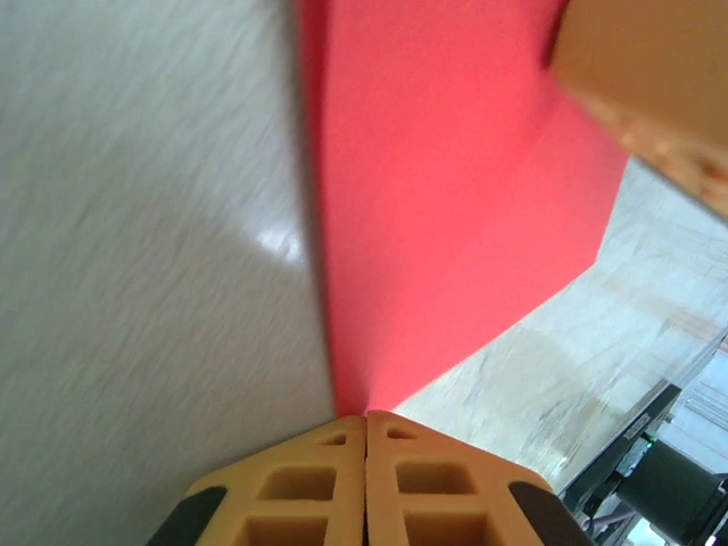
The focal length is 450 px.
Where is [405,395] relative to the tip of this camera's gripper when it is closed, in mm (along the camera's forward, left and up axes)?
(7, -10, 6)

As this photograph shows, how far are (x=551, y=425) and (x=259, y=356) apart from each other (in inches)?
7.08

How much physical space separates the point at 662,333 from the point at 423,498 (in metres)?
0.283

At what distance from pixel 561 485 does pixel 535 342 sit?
224mm

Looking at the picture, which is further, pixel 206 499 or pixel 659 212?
pixel 659 212

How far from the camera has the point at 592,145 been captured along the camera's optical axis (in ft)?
0.329

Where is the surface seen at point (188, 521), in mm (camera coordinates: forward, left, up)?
(56, 22, -32)

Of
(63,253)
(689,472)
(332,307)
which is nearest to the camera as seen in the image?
(63,253)

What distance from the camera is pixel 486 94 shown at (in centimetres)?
7.1

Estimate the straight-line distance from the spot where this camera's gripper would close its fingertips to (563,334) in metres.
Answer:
0.092

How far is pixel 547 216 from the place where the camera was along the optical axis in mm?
104

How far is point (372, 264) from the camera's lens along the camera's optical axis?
0.073m

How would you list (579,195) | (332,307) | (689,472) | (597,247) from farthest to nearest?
(689,472), (597,247), (579,195), (332,307)

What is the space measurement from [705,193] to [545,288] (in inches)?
1.91

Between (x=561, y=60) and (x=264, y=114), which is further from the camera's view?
(x=561, y=60)

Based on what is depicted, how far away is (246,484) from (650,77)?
0.273 ft

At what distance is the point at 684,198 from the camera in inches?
6.72

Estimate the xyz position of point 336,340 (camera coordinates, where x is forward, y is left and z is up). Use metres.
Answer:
(0.076, 0.004, -0.012)

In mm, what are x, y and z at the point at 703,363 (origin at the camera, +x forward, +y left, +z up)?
(541, -425, -115)

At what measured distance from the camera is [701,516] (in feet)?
1.103

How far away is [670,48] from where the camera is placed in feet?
0.199

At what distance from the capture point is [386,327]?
8.4cm

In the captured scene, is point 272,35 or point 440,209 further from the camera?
point 440,209

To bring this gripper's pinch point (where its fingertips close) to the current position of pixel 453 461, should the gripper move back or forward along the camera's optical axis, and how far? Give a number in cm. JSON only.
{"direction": "back", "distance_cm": 2.3}

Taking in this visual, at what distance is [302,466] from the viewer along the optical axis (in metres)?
0.071

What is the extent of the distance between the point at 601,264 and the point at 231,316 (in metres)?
0.129

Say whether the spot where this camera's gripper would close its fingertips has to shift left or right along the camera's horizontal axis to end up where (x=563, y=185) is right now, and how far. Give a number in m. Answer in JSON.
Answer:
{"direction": "right", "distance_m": 0.046}
